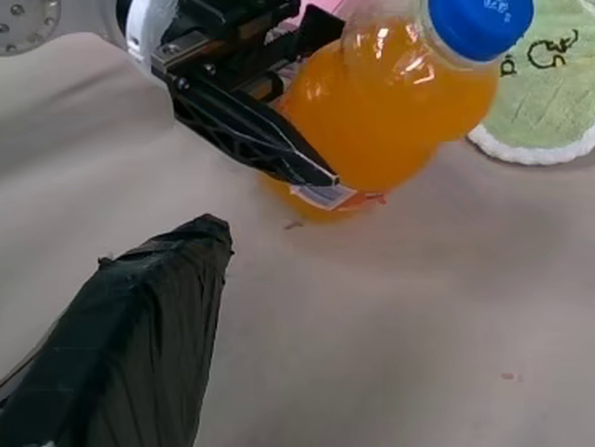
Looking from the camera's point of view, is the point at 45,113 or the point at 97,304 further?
the point at 45,113

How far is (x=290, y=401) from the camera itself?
0.759 feet

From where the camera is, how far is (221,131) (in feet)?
0.825

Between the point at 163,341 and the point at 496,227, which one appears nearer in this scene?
the point at 163,341

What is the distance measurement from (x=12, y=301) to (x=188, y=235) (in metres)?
0.214

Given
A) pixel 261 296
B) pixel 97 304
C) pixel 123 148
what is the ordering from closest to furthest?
pixel 97 304 → pixel 261 296 → pixel 123 148

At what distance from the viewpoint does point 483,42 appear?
7.53 inches

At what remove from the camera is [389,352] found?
241 mm

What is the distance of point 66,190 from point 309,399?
17.6cm

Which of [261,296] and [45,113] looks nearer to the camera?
[261,296]

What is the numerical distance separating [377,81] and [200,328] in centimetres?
14.3

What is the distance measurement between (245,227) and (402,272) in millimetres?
77

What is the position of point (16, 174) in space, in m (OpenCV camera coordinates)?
(-0.144, -0.026, 0.345)

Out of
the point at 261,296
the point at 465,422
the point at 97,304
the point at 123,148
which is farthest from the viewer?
the point at 123,148

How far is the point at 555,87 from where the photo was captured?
12.80 inches

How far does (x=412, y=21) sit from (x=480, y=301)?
117mm

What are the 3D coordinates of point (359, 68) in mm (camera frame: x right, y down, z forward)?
(22, -54, 216)

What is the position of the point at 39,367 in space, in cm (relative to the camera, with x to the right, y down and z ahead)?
(-2.5, 1.4, 6.5)

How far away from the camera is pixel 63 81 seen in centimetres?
40.6

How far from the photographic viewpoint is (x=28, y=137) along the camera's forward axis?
1.208 ft

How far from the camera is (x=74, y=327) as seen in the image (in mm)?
70

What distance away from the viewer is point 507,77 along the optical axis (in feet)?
1.152

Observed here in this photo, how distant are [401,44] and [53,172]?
0.214 metres
